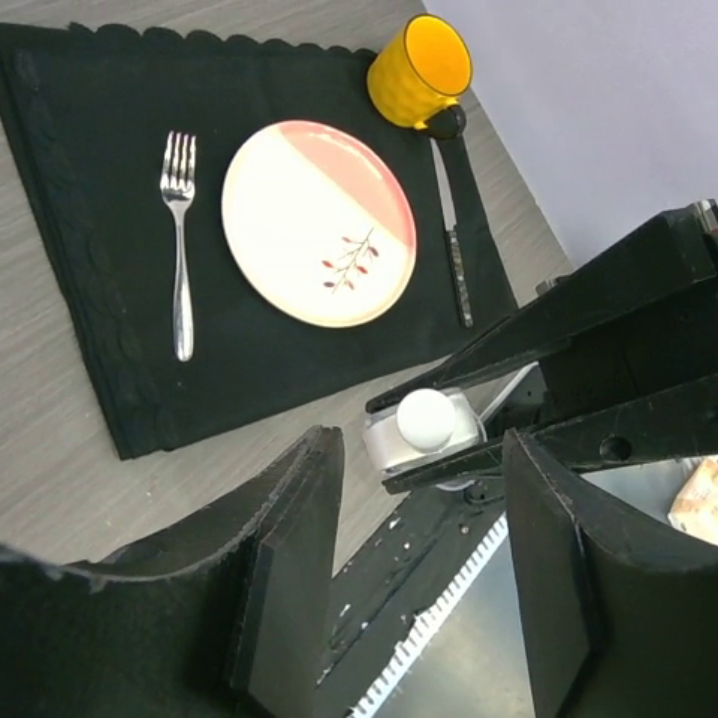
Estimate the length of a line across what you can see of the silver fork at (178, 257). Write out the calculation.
Actual size ≈ 20.1 cm
Edge pixels: (178, 132), (178, 358)
Size in the image = 358 - 132 = 226 px
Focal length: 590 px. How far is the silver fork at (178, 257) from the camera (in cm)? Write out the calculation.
Distance = focal length · actual size / size in the image = 590 · 20.1 / 226 = 52.5 cm
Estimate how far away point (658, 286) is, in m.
0.167
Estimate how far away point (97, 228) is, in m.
0.469
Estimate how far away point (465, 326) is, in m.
0.681
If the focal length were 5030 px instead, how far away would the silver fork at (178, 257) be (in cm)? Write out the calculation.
Distance = focal length · actual size / size in the image = 5030 · 20.1 / 226 = 447.4 cm
